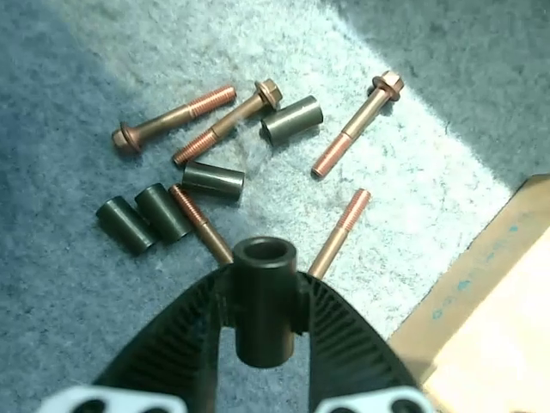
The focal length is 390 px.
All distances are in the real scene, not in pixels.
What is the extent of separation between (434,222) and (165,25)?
20.3 centimetres

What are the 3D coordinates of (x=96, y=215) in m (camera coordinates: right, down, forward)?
(-0.105, 0.005, 0.217)

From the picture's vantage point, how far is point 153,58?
8.96 inches

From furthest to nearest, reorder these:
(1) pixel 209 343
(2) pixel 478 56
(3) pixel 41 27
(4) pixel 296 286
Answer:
1. (2) pixel 478 56
2. (3) pixel 41 27
3. (4) pixel 296 286
4. (1) pixel 209 343

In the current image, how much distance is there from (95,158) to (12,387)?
14.4 cm

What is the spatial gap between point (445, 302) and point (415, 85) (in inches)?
5.23

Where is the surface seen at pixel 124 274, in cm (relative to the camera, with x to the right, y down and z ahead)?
(-9.6, 4.0, 23.1)

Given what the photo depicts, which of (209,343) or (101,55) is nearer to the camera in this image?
(209,343)

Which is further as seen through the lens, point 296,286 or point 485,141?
point 485,141

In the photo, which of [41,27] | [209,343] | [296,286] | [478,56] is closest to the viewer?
[209,343]

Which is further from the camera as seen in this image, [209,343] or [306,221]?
[306,221]

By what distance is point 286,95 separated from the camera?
0.236 m

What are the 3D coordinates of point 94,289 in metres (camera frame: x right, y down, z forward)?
(-0.112, 0.049, 0.230)

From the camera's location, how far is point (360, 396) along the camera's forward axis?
7.6 cm

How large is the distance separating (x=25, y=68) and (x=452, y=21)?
257 millimetres

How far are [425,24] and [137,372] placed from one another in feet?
0.816

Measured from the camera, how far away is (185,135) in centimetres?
23.1

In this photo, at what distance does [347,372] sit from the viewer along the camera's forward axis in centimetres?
8.3

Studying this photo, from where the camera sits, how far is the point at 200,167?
0.724 ft

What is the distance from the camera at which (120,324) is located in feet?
0.762

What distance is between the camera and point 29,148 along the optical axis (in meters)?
0.223

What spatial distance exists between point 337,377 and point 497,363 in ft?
0.741

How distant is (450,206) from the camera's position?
0.818 ft
